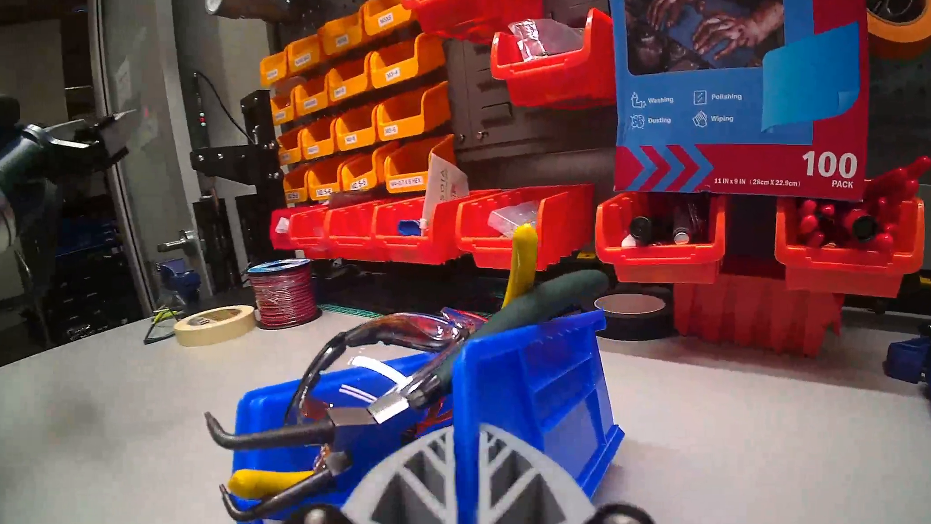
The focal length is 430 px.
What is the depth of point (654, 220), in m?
0.377
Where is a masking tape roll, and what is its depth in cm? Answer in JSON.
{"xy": [215, 325], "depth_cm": 57.3}
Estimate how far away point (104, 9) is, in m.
1.450
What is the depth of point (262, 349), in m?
0.538
